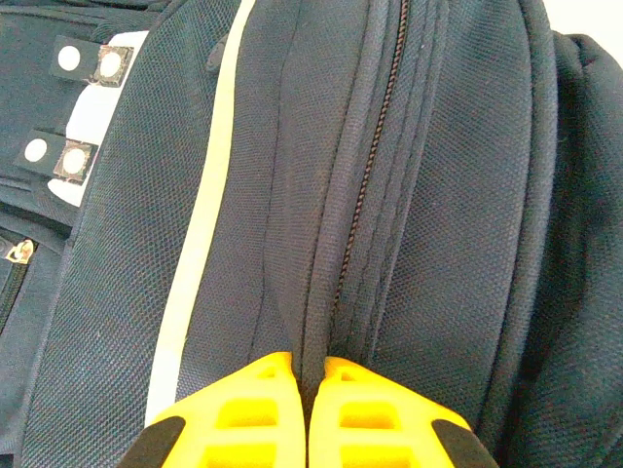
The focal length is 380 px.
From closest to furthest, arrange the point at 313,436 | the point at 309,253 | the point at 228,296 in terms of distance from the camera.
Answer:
the point at 313,436 < the point at 309,253 < the point at 228,296

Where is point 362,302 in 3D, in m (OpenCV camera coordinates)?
(0.013, 0.015, 0.086)

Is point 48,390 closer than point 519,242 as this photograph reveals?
No

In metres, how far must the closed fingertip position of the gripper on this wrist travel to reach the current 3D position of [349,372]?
0.017

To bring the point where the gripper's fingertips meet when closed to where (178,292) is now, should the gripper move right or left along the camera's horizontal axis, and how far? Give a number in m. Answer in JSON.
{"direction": "left", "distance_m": 0.040}

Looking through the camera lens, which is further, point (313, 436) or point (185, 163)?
point (185, 163)

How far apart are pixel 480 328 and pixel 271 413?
48 millimetres

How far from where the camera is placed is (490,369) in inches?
3.22

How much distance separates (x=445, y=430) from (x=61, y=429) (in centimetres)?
11.2

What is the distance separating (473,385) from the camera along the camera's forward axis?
0.272ft

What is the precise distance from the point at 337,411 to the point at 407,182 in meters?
0.051

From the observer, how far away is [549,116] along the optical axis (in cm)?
9.0

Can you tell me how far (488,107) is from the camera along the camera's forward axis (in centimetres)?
9.6

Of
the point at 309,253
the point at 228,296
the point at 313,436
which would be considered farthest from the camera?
the point at 228,296

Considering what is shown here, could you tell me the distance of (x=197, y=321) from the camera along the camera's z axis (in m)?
0.115

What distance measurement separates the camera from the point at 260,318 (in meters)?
0.109

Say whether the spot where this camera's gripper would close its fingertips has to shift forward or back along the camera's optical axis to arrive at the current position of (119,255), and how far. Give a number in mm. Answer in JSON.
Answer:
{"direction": "forward", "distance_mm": 31}

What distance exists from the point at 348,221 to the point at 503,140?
0.145 feet

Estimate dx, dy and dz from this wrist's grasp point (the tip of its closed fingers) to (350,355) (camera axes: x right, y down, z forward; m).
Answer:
(0.010, -0.007, -0.005)

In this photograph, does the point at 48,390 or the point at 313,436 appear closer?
the point at 313,436

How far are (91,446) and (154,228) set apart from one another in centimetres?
6.7

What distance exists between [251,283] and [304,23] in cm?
7.3

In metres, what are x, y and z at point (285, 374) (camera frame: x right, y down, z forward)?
(-0.004, 0.029, 0.080)

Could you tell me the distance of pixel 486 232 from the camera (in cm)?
8.8

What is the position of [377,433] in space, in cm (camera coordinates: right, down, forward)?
(1.1, 3.1, 6.0)

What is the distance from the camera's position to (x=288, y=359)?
0.086 metres

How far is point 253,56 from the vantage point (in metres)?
0.121
